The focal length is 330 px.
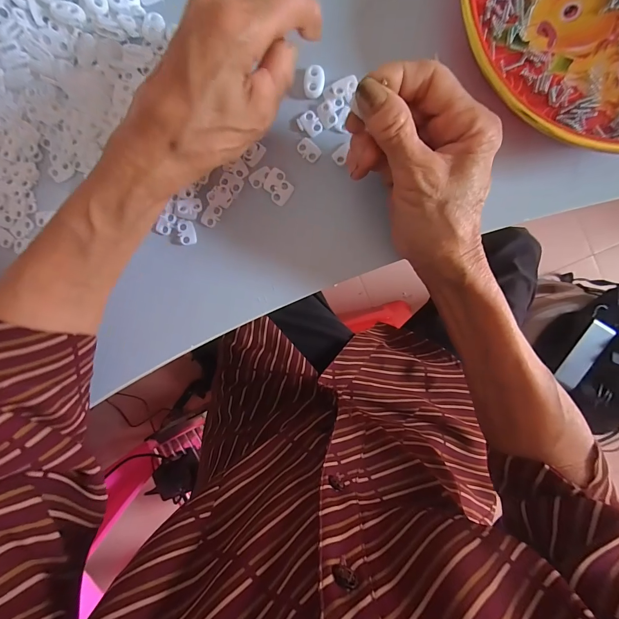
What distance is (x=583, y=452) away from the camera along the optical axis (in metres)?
0.233

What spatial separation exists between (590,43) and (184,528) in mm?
425

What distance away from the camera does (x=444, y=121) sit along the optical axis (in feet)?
0.601

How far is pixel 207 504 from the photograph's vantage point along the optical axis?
0.772 ft

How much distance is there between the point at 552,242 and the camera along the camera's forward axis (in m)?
0.975

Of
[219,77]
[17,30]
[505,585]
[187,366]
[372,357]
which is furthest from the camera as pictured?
[187,366]

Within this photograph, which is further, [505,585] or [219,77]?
[505,585]

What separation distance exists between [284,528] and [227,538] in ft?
0.126

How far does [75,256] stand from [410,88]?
0.683 feet

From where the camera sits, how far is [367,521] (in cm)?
22.7

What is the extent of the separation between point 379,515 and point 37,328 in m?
0.252

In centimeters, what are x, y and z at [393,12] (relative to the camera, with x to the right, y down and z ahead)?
(6.0, -21.2, 23.5)

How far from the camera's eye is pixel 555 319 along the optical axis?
635 millimetres

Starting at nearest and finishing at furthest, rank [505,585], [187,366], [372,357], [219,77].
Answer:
1. [219,77]
2. [505,585]
3. [372,357]
4. [187,366]

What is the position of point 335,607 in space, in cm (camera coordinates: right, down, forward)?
(1.3, 14.7, 16.2)

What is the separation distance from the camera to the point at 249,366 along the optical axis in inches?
15.99

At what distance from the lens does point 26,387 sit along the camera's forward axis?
203 mm

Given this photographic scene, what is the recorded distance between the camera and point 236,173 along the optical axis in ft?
0.819

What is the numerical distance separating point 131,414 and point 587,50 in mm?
1213

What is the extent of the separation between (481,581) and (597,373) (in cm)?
57.1

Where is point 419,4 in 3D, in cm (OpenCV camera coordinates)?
(7.8, -21.5, 23.2)

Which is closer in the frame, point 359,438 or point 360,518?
point 360,518

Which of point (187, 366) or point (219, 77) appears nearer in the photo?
point (219, 77)
